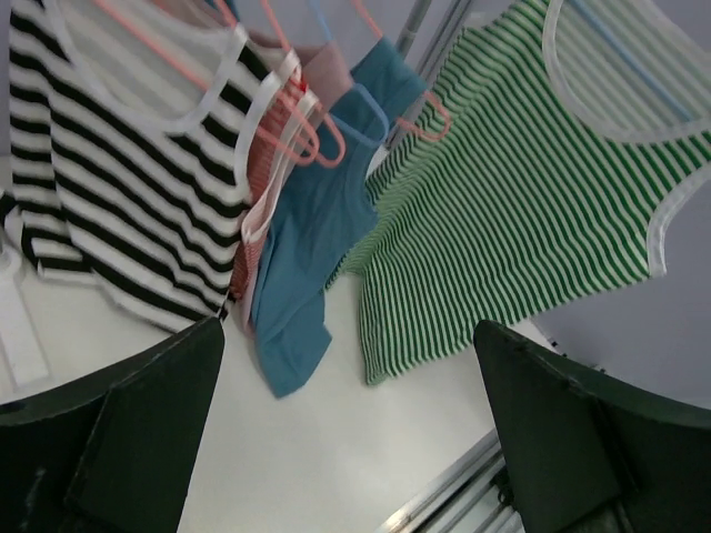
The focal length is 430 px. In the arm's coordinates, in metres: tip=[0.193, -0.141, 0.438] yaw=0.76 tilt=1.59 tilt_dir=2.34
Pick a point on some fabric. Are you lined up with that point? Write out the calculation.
Fabric: pixel (544, 204)
Where the gripper would land if lowered straight down: below the picture
Offset right in the picture ~ 0.253 m
Offset up in the picture ~ 0.277 m
Picture right, in the arm's axes = (cos(yaw), sin(yaw)) = (cos(0.76), sin(0.76)) = (0.725, 0.689)
Picture up, in the arm's axes = (-sin(yaw), cos(yaw)) = (-0.689, 0.725)
Move = offset right * picture right + offset up * picture up = 0.253 * (0.725, 0.689) + 0.277 * (-0.689, 0.725) = (-0.007, 0.375) m
New position = tip + move = (0.193, -0.141) + (-0.007, 0.375) = (0.186, 0.234) m
Distance to move = sqrt((-0.007)**2 + 0.375**2) = 0.375 m
Lined up (within 0.02 m)? 0.375 >= 0.02, so no
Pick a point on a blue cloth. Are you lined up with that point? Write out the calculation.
Blue cloth: pixel (324, 213)
Where the gripper would land if lowered straight down: below the picture
Offset right in the picture ~ 0.058 m
Offset up in the picture ~ 0.353 m
Picture right, in the arm's axes = (cos(yaw), sin(yaw)) = (cos(0.76), sin(0.76)) = (0.725, 0.689)
Picture up, in the arm's axes = (-sin(yaw), cos(yaw)) = (-0.689, 0.725)
Move = offset right * picture right + offset up * picture up = 0.058 * (0.725, 0.689) + 0.353 * (-0.689, 0.725) = (-0.201, 0.296) m
New position = tip + move = (0.193, -0.141) + (-0.201, 0.296) = (-0.008, 0.155) m
Distance to move = sqrt((-0.201)**2 + 0.296**2) = 0.358 m
Lined up (within 0.02 m)? 0.358 >= 0.02, so no
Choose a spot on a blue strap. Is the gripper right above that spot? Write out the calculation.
Blue strap: pixel (672, 104)
Where the gripper would land if lowered straight down: below the picture
Offset right in the picture ~ 0.285 m
Offset up in the picture ~ 0.285 m
Picture right, in the arm's axes = (cos(yaw), sin(yaw)) = (cos(0.76), sin(0.76)) = (0.725, 0.689)
Picture up, in the arm's axes = (-sin(yaw), cos(yaw)) = (-0.689, 0.725)
Move = offset right * picture right + offset up * picture up = 0.285 * (0.725, 0.689) + 0.285 * (-0.689, 0.725) = (0.010, 0.403) m
New position = tip + move = (0.193, -0.141) + (0.010, 0.403) = (0.203, 0.262) m
Distance to move = sqrt(0.010**2 + 0.403**2) = 0.403 m
Lined up (within 0.02 m)? 0.403 >= 0.02, so no
